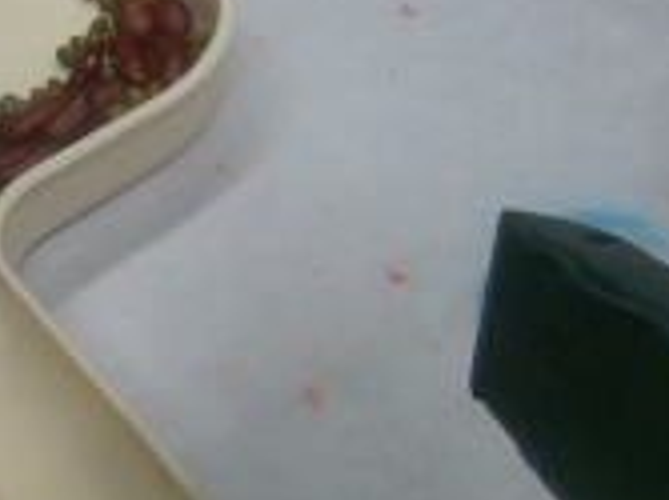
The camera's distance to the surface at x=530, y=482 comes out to 0.144 meters.
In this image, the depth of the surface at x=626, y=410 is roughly 0.091 meters.
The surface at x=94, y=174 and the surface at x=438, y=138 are 0.070 meters apart.
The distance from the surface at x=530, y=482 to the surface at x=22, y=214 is 0.097 meters.
